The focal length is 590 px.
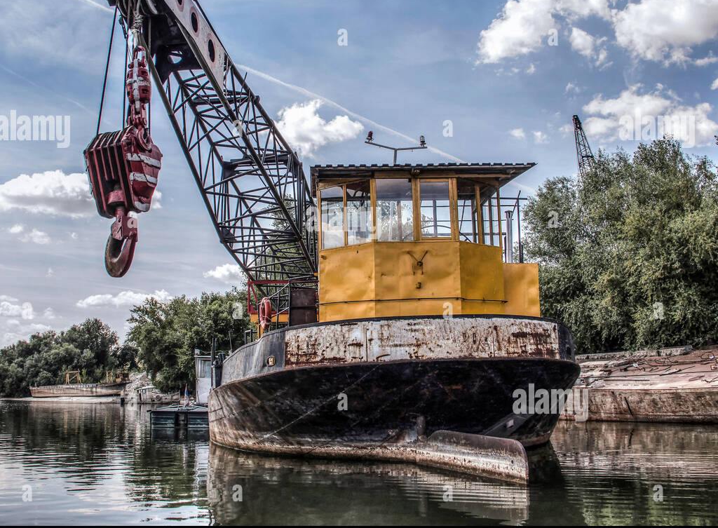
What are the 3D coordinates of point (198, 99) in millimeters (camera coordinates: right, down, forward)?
(-4121, -4218, 15048)

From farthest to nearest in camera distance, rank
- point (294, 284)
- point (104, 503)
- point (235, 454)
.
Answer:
point (294, 284) → point (235, 454) → point (104, 503)

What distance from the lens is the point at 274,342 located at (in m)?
9.40

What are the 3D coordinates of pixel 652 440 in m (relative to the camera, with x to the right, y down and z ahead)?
(6.17, 3.70, 12.71)

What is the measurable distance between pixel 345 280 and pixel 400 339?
1.59 meters

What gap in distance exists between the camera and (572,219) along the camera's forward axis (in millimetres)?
33095

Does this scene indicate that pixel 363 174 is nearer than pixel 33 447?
Yes

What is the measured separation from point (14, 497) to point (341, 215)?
6.04m

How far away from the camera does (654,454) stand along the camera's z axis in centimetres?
1043

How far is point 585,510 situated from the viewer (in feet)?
19.7

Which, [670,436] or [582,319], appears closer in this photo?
[670,436]

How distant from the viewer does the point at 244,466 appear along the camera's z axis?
9.98 meters

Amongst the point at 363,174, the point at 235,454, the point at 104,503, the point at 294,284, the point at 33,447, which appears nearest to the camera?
the point at 104,503

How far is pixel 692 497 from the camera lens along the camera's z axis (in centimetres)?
656

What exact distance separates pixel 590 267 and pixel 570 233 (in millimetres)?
5333

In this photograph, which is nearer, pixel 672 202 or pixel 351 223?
pixel 351 223

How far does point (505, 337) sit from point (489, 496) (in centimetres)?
252

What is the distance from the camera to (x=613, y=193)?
29375 mm

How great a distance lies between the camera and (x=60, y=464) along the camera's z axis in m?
11.2

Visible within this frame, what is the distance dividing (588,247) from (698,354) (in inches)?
452

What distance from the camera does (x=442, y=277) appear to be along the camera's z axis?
922cm

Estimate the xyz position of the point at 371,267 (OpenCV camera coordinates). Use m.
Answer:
(0.19, 0.05, 9.25)

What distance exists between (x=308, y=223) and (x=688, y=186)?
61.6ft
